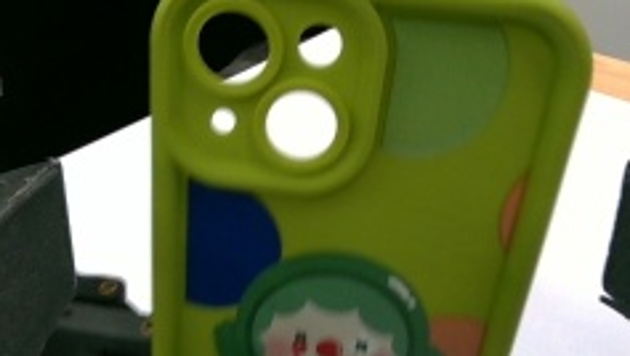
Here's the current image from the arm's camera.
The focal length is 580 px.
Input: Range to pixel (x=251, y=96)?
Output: about 105 millimeters
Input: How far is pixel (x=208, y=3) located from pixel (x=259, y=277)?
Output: about 56 millimeters
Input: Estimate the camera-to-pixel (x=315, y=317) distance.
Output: about 124 millimeters
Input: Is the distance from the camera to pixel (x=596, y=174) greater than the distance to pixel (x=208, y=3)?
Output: yes
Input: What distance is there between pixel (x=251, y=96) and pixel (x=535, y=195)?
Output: about 56 millimeters
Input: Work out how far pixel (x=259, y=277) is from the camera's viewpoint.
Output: about 121 millimeters
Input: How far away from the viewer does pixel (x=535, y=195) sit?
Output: about 111 millimeters
